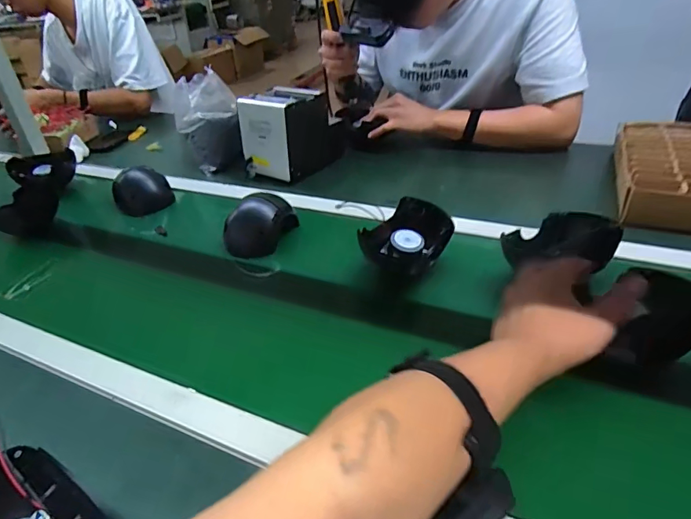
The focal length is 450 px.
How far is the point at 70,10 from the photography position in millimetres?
1228

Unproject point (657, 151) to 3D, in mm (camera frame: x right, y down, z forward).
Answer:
(495, -170, 778)

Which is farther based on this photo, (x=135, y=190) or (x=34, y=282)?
(x=135, y=190)

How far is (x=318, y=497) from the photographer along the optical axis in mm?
190

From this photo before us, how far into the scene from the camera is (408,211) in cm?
62.9

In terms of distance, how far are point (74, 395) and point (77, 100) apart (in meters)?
0.99

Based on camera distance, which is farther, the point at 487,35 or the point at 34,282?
the point at 487,35

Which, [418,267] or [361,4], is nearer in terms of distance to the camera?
[418,267]

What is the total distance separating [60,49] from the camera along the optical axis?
133.4 centimetres

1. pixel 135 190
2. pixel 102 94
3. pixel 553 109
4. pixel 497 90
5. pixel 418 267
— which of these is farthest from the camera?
pixel 102 94

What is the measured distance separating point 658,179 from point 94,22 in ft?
4.50

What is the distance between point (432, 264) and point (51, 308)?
2.018ft

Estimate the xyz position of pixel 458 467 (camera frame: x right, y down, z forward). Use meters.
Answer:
(0.065, 0.122, 0.260)

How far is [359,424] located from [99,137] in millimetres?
1264

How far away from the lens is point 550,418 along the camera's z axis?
1.02 meters

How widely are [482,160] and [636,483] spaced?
711 mm

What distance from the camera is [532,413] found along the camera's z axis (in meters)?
1.03

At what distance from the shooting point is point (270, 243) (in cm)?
68.1

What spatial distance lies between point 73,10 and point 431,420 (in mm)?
1496

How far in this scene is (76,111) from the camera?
1160 millimetres

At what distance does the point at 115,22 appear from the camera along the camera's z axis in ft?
3.96

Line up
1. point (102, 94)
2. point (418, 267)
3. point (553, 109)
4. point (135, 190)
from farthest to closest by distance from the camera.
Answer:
point (102, 94), point (553, 109), point (135, 190), point (418, 267)

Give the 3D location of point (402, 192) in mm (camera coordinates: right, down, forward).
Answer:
(117, -141, 985)
